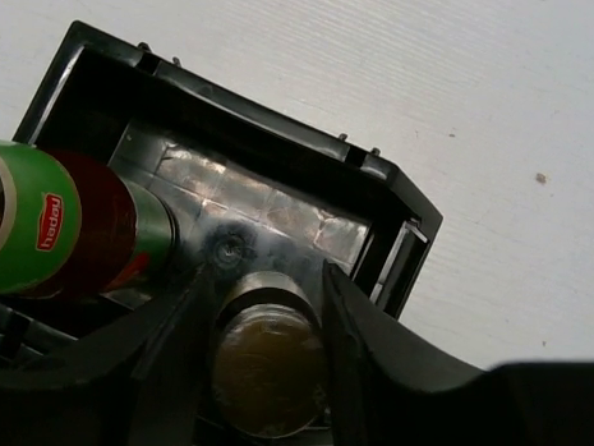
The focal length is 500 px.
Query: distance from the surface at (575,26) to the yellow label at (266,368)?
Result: about 28.2 cm
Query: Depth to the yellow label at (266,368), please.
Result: about 11.3 cm
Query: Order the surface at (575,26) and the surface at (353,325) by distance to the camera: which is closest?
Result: the surface at (353,325)
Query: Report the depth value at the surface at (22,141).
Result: about 18.7 cm
